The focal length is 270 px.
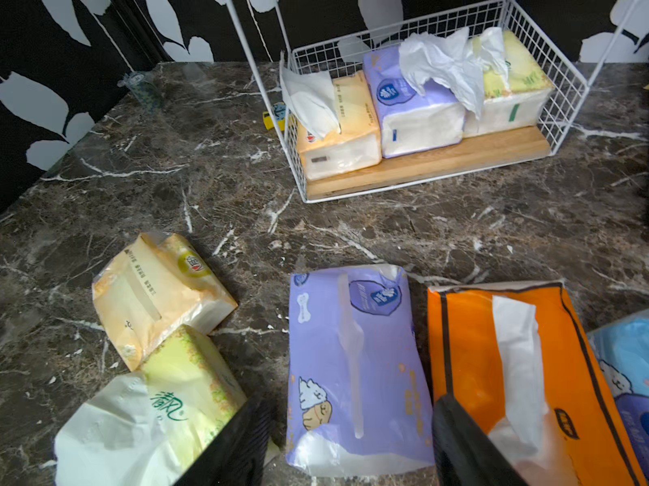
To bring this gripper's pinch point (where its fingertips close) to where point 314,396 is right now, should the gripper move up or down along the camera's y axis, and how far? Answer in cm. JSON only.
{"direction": "down", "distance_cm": 4.3}

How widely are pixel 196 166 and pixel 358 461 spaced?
0.427m

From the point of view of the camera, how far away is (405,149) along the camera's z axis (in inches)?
12.93

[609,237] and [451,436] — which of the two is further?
[609,237]

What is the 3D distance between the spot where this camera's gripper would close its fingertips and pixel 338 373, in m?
0.094

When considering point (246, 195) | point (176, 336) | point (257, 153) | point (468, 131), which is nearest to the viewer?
point (176, 336)

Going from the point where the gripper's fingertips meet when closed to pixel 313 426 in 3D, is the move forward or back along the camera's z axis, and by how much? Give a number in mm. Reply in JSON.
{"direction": "forward", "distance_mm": 82}

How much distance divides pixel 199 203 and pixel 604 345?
0.449m

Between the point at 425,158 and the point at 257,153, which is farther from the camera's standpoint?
the point at 257,153

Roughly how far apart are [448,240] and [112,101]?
743 mm

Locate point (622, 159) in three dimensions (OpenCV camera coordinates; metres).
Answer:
(0.338, -0.089, 0.283)

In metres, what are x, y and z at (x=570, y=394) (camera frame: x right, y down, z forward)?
(0.132, 0.076, 0.133)

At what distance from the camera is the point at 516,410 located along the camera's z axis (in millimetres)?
124

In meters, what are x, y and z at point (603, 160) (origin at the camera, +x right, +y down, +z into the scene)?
(0.319, -0.088, 0.287)

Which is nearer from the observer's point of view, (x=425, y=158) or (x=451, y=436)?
(x=451, y=436)

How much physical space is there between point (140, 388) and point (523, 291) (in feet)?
0.923

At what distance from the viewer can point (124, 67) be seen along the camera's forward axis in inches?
25.46

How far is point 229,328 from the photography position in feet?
0.945

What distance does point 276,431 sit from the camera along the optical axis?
231 mm

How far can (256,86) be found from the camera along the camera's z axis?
0.530 metres

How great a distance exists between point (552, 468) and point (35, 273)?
570 millimetres

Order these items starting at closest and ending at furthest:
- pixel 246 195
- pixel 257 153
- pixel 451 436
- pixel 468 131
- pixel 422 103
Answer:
pixel 451 436 < pixel 422 103 < pixel 468 131 < pixel 246 195 < pixel 257 153

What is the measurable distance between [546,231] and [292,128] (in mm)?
300

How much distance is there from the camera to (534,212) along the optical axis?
27.5 cm

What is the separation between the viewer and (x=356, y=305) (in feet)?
0.661

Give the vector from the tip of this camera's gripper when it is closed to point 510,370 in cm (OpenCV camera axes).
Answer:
(9.0, 1.0, 4.1)

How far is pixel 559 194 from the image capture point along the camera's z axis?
0.914ft
